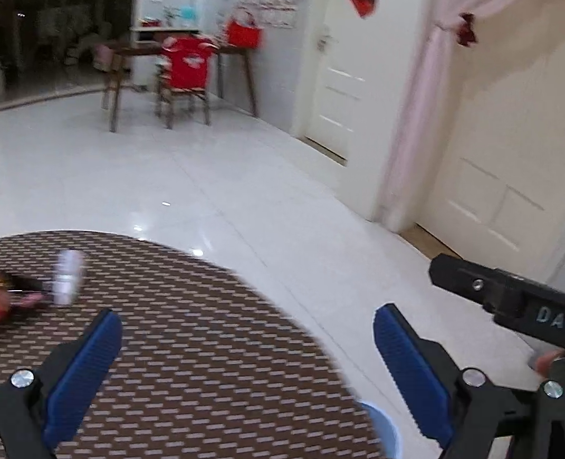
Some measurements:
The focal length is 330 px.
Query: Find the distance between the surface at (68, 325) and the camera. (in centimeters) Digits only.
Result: 22.2
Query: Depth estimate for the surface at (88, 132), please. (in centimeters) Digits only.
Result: 231.3
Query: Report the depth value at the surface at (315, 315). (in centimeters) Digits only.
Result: 119.8
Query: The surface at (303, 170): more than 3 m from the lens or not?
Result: No
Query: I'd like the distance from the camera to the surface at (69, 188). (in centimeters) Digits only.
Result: 159.3
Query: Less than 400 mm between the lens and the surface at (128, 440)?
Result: Yes
